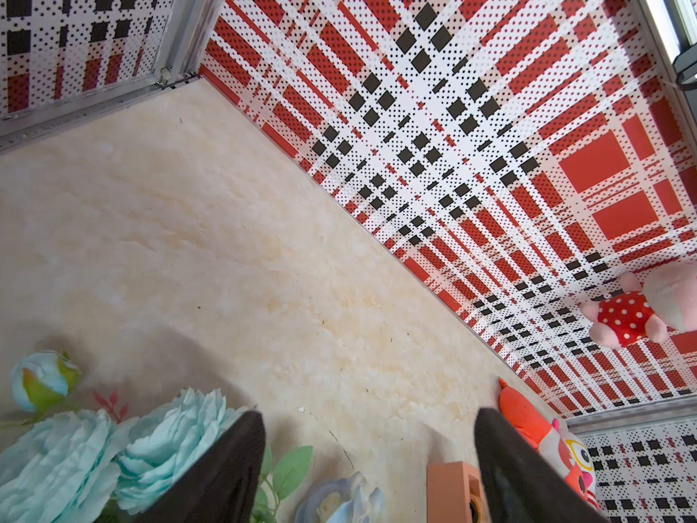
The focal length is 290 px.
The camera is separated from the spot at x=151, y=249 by 0.30 m.
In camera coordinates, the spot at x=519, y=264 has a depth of 0.57 m.
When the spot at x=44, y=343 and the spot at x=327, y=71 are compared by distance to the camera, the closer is the spot at x=44, y=343.
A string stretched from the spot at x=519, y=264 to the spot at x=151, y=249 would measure 0.60 m.
